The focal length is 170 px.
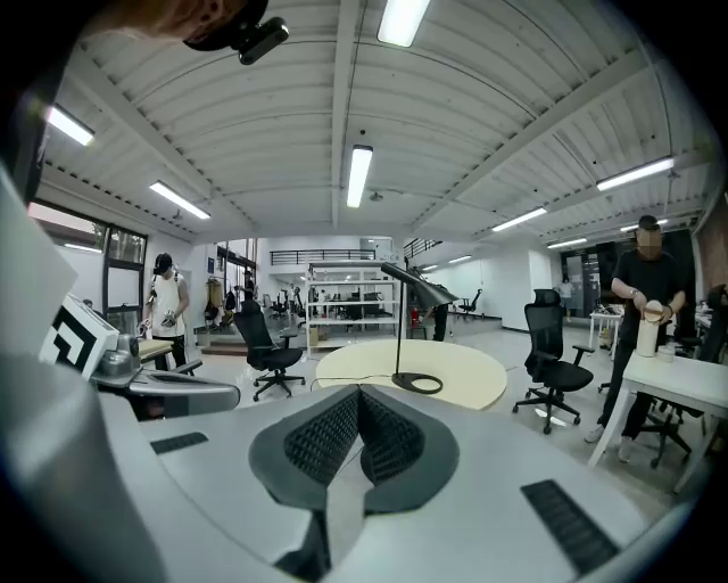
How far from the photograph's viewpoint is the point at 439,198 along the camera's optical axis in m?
2.688

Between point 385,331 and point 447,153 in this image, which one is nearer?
point 447,153

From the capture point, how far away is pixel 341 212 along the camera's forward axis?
337.9 cm

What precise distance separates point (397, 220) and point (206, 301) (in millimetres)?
5727

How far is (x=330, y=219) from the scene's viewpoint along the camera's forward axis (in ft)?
12.157

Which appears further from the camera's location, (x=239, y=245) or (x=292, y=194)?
(x=239, y=245)

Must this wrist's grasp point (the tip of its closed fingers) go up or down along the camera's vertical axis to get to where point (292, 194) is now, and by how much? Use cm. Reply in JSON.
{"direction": "up", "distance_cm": 181.5}

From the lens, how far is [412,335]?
3910 millimetres

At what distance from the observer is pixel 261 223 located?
3564 mm

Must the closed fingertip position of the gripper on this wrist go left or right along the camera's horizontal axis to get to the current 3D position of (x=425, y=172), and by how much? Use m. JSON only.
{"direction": "right", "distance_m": 0.976}

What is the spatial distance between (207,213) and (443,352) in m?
3.669

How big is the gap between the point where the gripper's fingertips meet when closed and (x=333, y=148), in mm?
2146

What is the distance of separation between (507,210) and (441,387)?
4167mm

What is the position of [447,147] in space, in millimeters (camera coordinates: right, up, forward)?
(1068, 1829, 1579)

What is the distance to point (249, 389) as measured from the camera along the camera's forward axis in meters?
1.881

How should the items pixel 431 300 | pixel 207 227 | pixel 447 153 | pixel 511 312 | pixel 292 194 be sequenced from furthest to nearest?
1. pixel 511 312
2. pixel 207 227
3. pixel 292 194
4. pixel 447 153
5. pixel 431 300

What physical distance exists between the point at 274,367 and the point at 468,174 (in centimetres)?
366.4

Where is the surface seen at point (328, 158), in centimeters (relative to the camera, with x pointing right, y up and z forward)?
(-41.1, 178.6, 185.8)

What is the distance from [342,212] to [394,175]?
1425 mm

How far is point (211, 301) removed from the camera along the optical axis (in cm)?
401.4

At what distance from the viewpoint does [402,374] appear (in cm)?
75.1

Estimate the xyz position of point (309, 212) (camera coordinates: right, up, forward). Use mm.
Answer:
(-1044, 1768, 3308)

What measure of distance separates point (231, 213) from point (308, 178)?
1675mm

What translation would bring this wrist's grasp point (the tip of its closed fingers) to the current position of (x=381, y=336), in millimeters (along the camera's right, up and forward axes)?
(506, -859, 3817)

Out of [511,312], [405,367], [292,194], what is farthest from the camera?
[511,312]

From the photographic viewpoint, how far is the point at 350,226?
3.897 meters

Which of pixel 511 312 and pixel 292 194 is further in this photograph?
pixel 511 312
